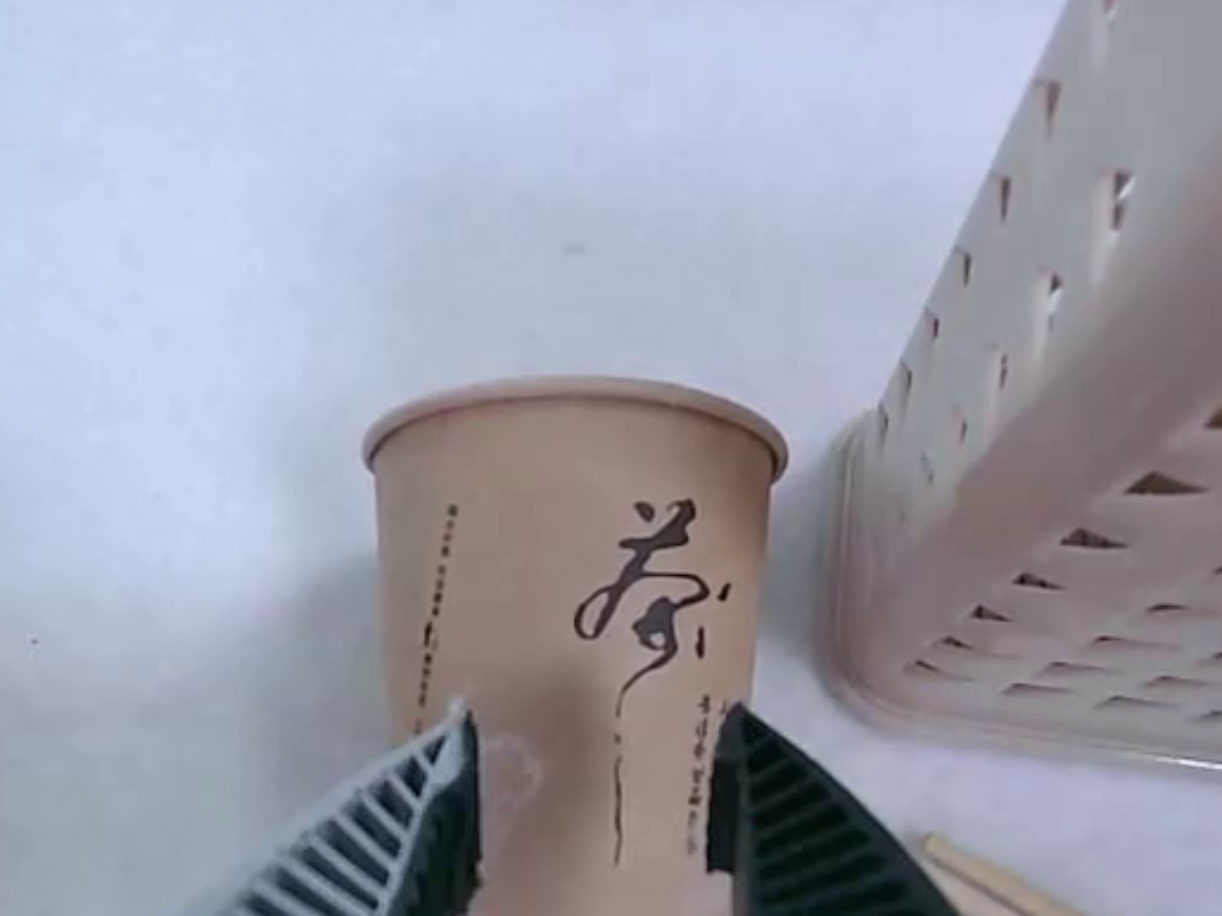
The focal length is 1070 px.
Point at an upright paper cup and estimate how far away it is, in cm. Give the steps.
Location: (573, 620)
Edges: (387, 684), (750, 684)
Span in pixels = 750 − 387 = 363 px
Real span ≈ 5.1 cm
Depth = focal length × real span ÷ span in pixels = 1070 × 5.1 ÷ 363 = 15.0 cm
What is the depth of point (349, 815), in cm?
11.2
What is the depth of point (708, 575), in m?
0.14
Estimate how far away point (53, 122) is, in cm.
27.5
